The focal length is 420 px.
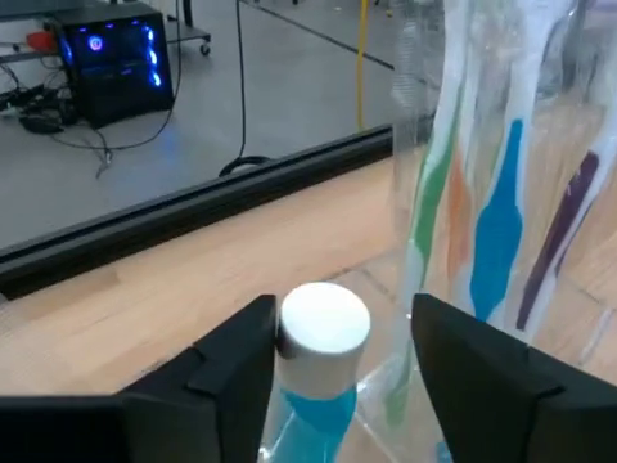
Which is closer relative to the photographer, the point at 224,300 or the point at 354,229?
the point at 224,300

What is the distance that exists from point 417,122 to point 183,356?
9.9cm

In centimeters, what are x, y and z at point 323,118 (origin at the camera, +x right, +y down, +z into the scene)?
(8.1, -61.9, 230.4)

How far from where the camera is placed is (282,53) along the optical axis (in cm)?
309.1

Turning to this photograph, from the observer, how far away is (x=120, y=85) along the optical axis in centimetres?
207.6

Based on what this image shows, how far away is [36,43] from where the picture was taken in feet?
6.716

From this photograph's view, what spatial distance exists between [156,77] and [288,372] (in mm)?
2379

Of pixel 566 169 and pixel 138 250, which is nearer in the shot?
pixel 566 169

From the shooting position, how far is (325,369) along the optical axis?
9.3 centimetres

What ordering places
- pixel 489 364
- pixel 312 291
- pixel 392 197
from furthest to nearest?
pixel 392 197, pixel 312 291, pixel 489 364

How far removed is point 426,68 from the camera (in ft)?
0.410

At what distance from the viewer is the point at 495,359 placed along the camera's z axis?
0.069 m

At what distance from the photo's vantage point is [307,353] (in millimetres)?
90

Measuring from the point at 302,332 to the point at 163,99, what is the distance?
7.935 ft

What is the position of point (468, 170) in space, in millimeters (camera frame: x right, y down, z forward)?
(46, -18, 121)

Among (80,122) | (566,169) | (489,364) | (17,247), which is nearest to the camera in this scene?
(489,364)

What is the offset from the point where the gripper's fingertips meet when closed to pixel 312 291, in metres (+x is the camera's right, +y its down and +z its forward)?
(-0.008, -0.005, -0.007)

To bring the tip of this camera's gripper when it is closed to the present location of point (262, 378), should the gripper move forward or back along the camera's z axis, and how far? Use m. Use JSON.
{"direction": "back", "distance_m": 0.023}

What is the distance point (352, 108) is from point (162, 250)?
2.323 m

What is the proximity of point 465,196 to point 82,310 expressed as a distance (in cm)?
19.0

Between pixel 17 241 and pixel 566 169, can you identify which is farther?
pixel 17 241

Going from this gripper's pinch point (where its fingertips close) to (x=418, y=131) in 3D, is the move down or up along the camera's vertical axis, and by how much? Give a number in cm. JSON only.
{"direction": "up", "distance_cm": 5.1}

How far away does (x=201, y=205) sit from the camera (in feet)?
0.848

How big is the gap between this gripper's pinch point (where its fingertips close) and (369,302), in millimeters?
122

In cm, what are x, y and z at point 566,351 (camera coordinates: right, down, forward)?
(13.2, 6.2, 21.2)

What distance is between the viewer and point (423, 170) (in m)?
0.131

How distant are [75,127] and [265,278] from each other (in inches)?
87.90
